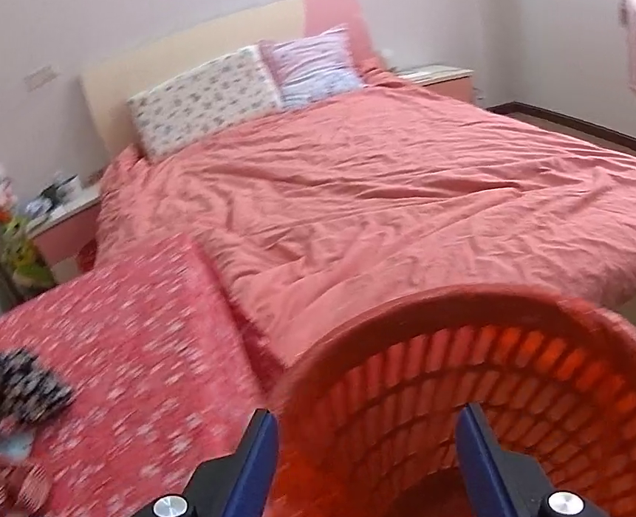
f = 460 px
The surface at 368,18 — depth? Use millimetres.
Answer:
2277
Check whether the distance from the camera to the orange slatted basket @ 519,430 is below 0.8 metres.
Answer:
yep
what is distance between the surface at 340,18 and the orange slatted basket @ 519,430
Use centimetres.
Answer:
227.6
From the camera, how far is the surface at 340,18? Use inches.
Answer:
84.5
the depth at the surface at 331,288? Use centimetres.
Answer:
78.2
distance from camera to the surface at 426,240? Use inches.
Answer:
32.7
